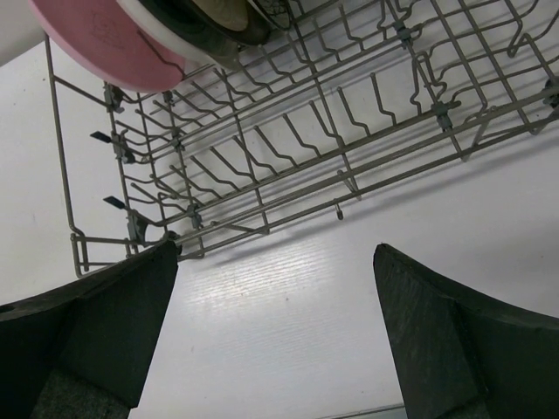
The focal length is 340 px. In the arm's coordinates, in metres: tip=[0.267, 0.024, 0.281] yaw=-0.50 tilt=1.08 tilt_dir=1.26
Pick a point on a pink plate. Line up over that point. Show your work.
Pink plate: at (93, 30)
Going straight down, the gripper lands at: (359, 261)
Gap right in the image ~ -0.272 m
Gap up in the image ~ 0.260 m
Image right, in the arm's axes = (cos(yaw), sin(yaw)) = (cos(-0.50), sin(-0.50)) = (0.878, -0.479)
Image up, in the arm's axes = (-sin(yaw), cos(yaw)) = (0.479, 0.878)
Move = gap right * image right + gap up * image up = -0.272 * (0.878, -0.479) + 0.260 * (0.479, 0.878) = (-0.114, 0.359) m
New position = tip + move = (0.267, 0.024) + (-0.114, 0.359) = (0.153, 0.383) m
Distance to move = sqrt((-0.114)**2 + 0.359**2) = 0.377 m
Lined up before moving (within 0.02 m)? 0.377 >= 0.02, so no
